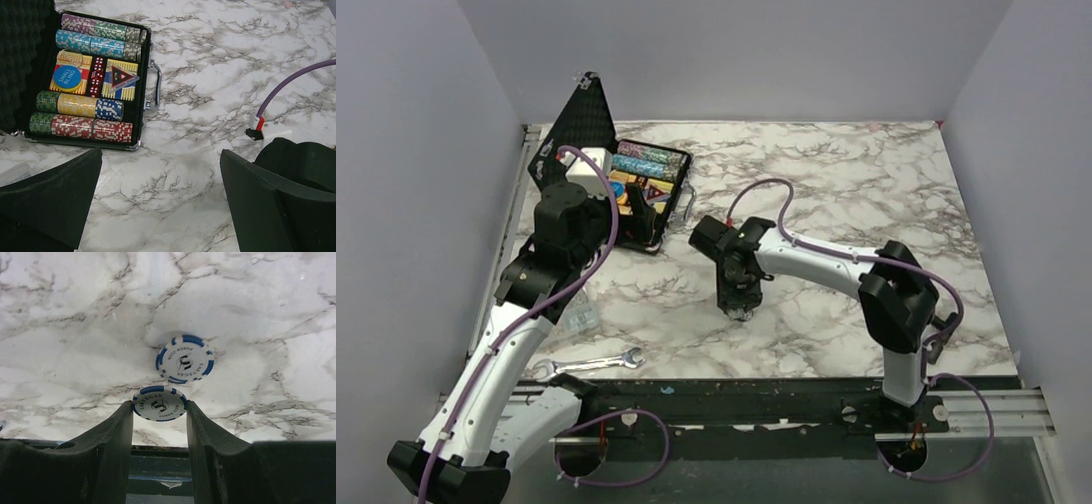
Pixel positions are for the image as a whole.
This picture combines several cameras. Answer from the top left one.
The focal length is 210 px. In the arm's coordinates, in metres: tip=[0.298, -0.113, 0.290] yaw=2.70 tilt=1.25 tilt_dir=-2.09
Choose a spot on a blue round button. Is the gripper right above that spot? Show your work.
Blue round button: at (70, 77)
Where the gripper would land: (134, 187)
Offset right in the picture: about -0.141 m
Offset up in the picture: about 0.201 m
Picture right, in the arm's axes = (cos(yaw), sin(yaw)) = (cos(2.70), sin(2.70)) = (-0.904, 0.427)
Picture up, in the arm's axes = (-sin(yaw), cos(yaw)) = (-0.427, -0.904)
Move = offset right * picture right + offset up * picture up = -0.141 * (-0.904, 0.427) + 0.201 * (-0.427, -0.904) = (0.042, -0.242) m
New position = tip + move = (0.298, -0.113) + (0.042, -0.242) = (0.340, -0.355) m
Distance to move = sqrt(0.042^2 + (-0.242)^2) = 0.246 m
Lined up (within 0.02 m)? 0.246 >= 0.02, so no
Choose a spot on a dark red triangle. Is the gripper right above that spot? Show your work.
Dark red triangle: at (121, 77)
Where the gripper would land: (134, 187)
Offset right in the picture: about -0.043 m
Offset up in the picture: about 0.217 m
Picture right, in the arm's axes = (cos(yaw), sin(yaw)) = (cos(2.70), sin(2.70)) = (-0.904, 0.427)
Picture up, in the arm's axes = (-sin(yaw), cos(yaw)) = (-0.427, -0.904)
Move = offset right * picture right + offset up * picture up = -0.043 * (-0.904, 0.427) + 0.217 * (-0.427, -0.904) = (-0.054, -0.215) m
New position = tip + move = (0.298, -0.113) + (-0.054, -0.215) = (0.244, -0.328) m
Distance to move = sqrt((-0.054)^2 + (-0.215)^2) = 0.222 m
Lined up (within 0.02 m)? 0.222 >= 0.02, so no
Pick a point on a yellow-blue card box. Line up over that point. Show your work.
Yellow-blue card box: at (121, 94)
Where the gripper would land: (134, 187)
Offset right in the picture: about -0.042 m
Offset up in the picture: about 0.182 m
Picture right, in the arm's axes = (cos(yaw), sin(yaw)) = (cos(2.70), sin(2.70)) = (-0.904, 0.427)
Picture up, in the arm's axes = (-sin(yaw), cos(yaw)) = (-0.427, -0.904)
Move = offset right * picture right + offset up * picture up = -0.042 * (-0.904, 0.427) + 0.182 * (-0.427, -0.904) = (-0.040, -0.182) m
New position = tip + move = (0.298, -0.113) + (-0.040, -0.182) = (0.258, -0.295) m
Distance to move = sqrt((-0.040)^2 + (-0.182)^2) = 0.186 m
Lined up before moving (within 0.02 m)? 0.186 >= 0.02, so no
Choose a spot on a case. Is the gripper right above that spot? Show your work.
Case: at (145, 63)
Where the gripper would land: (134, 187)
Offset right in the picture: about 0.004 m
Offset up in the picture: about 0.262 m
Picture right, in the arm's axes = (cos(yaw), sin(yaw)) = (cos(2.70), sin(2.70)) = (-0.904, 0.427)
Picture up, in the arm's axes = (-sin(yaw), cos(yaw)) = (-0.427, -0.904)
Move = offset right * picture right + offset up * picture up = 0.004 * (-0.904, 0.427) + 0.262 * (-0.427, -0.904) = (-0.115, -0.235) m
New position = tip + move = (0.298, -0.113) + (-0.115, -0.235) = (0.183, -0.348) m
Distance to move = sqrt((-0.115)^2 + (-0.235)^2) = 0.262 m
Lined up (within 0.02 m)? 0.262 >= 0.02, so no
